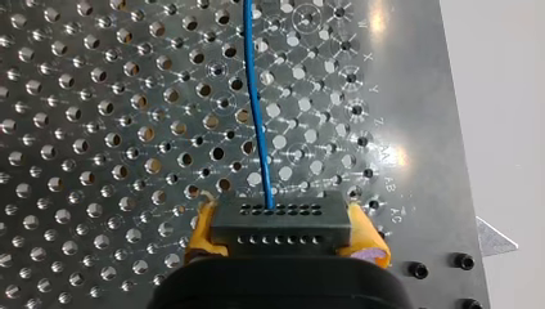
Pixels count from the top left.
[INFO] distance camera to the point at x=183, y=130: 23.9 cm
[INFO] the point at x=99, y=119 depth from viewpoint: 23.7 cm
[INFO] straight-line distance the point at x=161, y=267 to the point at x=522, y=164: 24.4 cm
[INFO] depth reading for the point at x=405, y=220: 24.4 cm
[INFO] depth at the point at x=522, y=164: 25.8 cm
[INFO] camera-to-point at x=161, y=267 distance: 24.1 cm
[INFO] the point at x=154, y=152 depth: 23.8 cm
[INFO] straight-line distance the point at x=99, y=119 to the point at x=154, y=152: 3.9 cm
